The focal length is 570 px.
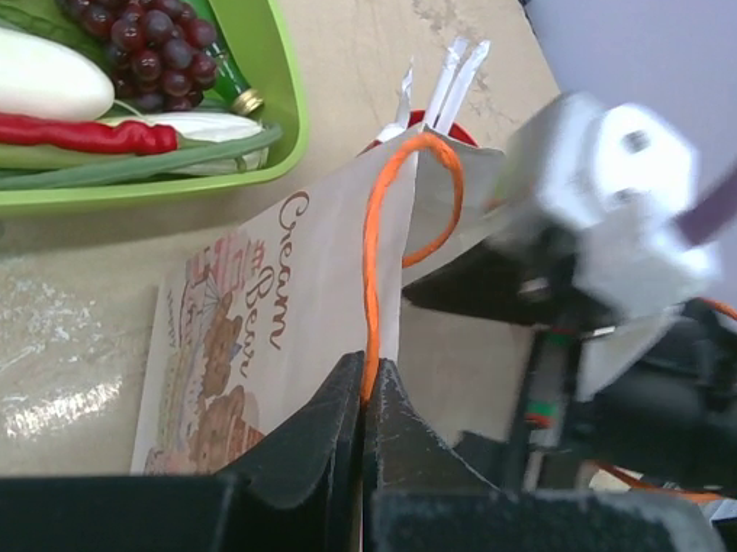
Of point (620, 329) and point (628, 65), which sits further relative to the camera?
point (628, 65)

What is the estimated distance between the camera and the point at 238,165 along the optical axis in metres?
0.41

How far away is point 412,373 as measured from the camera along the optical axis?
13.49 inches

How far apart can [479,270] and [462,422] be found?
10.3cm

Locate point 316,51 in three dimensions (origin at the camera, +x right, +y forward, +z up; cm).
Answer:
(-5.4, 60.0, 23.8)

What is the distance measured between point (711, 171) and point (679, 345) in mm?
728

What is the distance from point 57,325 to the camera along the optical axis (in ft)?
1.27

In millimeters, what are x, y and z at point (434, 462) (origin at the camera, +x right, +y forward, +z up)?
(9, 79, -26)

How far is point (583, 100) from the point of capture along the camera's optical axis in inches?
5.57

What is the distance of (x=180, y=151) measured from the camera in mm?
364

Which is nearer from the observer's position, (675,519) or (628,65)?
(675,519)

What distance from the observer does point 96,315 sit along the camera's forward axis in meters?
0.40

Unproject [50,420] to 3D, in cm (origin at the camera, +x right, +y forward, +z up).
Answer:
(-20.2, 36.9, -9.2)

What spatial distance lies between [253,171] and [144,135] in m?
0.08

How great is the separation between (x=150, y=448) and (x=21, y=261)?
155 mm

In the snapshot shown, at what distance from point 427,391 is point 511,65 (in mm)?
619

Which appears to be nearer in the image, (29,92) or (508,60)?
(29,92)

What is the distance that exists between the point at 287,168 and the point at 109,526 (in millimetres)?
413

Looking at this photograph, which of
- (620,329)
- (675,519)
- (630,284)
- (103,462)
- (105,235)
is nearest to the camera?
(675,519)

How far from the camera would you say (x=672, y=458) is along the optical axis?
17.5cm

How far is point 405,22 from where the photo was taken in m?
0.70

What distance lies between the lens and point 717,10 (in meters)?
0.72

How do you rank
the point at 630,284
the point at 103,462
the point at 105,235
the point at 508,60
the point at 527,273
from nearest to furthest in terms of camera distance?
the point at 630,284 < the point at 527,273 < the point at 103,462 < the point at 105,235 < the point at 508,60
